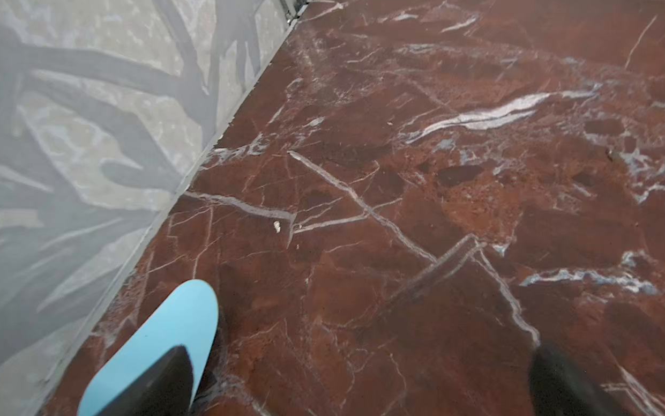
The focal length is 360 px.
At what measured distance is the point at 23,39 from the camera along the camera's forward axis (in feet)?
0.848

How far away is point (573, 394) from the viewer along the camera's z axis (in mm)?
76

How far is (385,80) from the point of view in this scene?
0.289 m

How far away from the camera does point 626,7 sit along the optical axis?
0.240 m

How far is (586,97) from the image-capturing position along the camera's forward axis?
0.704 ft

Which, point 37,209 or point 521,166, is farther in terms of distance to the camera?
point 37,209

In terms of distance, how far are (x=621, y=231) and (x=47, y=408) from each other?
325mm

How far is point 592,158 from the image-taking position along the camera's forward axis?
19.3 cm

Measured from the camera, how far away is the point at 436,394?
166mm

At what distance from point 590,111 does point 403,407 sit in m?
0.193

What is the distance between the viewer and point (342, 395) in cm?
18.1

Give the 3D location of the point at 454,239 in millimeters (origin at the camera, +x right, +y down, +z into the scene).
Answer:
(68, 16, 199)

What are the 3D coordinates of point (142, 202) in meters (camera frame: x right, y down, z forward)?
(-0.175, -0.007, 0.354)

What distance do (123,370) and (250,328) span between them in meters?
0.068

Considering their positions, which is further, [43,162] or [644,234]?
[43,162]

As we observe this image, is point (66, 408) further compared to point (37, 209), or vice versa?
point (37, 209)

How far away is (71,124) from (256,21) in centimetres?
23.9

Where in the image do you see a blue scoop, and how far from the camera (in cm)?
(161, 325), 21.5 cm
